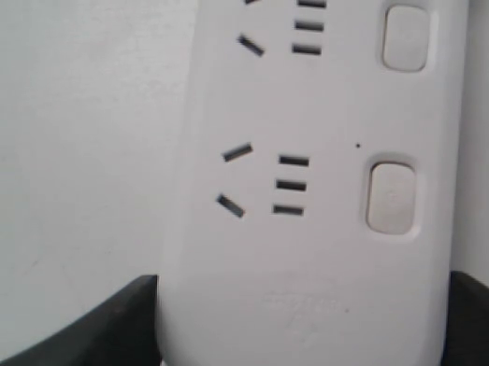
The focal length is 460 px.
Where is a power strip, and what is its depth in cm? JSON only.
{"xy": [304, 275], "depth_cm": 10.7}
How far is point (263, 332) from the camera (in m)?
0.105
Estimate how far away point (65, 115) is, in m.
0.146
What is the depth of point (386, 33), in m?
0.119
